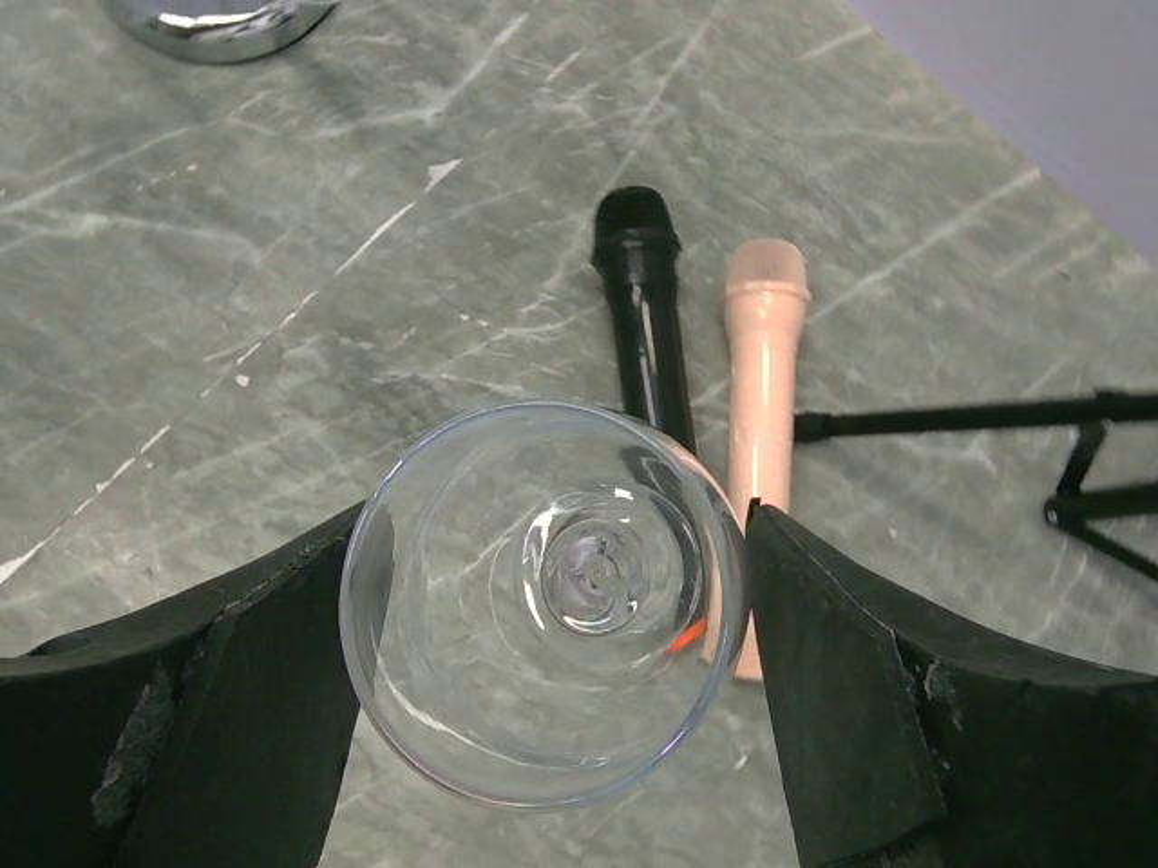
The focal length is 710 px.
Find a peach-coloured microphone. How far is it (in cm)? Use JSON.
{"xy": [766, 297], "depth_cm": 37.8}
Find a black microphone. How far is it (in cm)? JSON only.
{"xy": [637, 245], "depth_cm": 37.2}
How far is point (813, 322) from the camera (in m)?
0.429
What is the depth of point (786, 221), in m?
0.441
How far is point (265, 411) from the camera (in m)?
0.373
